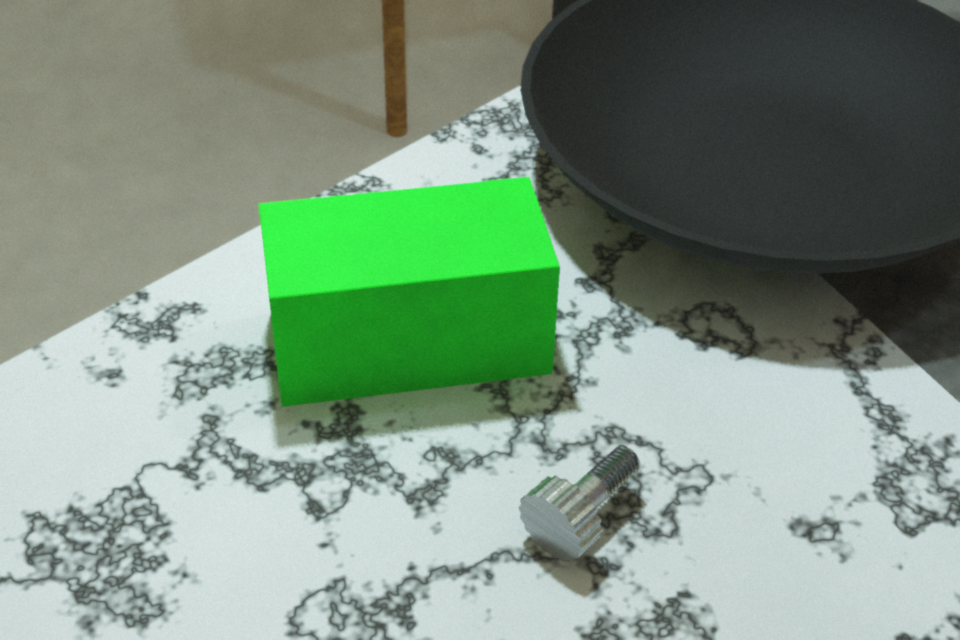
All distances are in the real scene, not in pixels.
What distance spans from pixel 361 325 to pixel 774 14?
209 millimetres

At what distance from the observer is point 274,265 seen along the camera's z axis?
35.0 cm

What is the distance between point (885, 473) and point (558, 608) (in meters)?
0.094

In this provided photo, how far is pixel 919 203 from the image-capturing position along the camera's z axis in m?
0.423

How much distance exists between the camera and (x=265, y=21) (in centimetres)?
207.6

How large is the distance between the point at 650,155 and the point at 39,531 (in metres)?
0.218

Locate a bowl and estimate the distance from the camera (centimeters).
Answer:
(758, 125), 45.6 centimeters

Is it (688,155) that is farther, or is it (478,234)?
(688,155)

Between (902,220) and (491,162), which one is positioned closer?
(902,220)

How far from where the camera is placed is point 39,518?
13.36 inches

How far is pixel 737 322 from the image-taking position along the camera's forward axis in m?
0.394

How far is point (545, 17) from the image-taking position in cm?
209.6

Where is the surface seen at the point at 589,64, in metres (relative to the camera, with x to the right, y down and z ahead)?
(0.036, -0.083, 0.457)

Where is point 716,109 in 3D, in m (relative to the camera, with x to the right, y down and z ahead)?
(0.078, -0.069, 0.462)

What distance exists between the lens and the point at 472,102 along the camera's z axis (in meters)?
1.931

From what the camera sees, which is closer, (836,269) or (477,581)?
(477,581)

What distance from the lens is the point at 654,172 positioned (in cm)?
43.7
